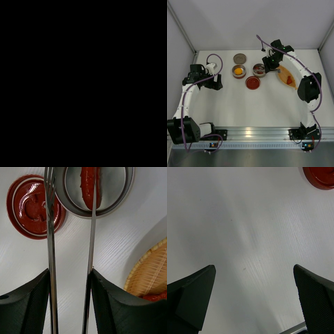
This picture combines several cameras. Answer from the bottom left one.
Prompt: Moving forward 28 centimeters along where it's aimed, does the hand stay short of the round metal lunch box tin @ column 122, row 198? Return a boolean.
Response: False

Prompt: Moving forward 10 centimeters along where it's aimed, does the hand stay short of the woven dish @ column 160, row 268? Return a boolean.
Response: False

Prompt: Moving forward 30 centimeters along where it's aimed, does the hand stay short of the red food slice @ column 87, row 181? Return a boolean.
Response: False

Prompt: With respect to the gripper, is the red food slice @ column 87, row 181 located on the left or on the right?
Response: right

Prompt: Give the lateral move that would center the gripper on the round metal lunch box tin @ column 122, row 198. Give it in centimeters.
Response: right 8.4

